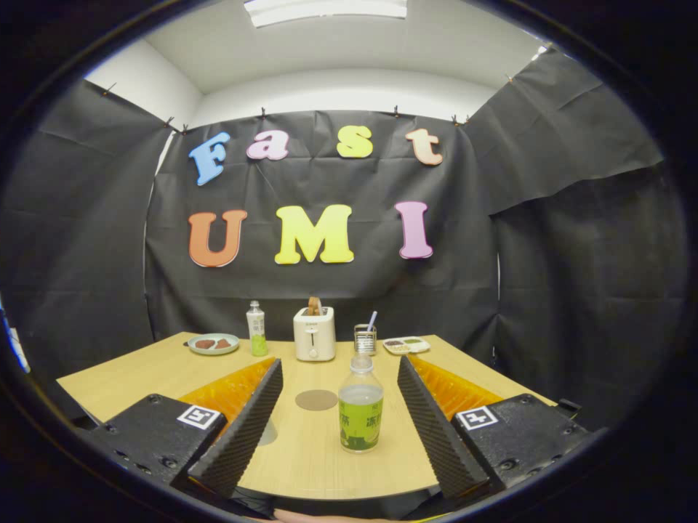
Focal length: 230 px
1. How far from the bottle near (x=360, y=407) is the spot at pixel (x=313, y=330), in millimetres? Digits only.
459
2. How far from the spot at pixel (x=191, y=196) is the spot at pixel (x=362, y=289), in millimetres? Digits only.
1048
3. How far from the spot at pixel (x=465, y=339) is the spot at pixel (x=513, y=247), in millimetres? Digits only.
552
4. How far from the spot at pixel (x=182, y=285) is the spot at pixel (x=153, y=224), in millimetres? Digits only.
436
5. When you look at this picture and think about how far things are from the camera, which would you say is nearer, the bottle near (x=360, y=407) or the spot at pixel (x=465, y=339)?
bottle near (x=360, y=407)
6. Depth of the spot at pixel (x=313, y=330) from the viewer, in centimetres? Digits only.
67.3
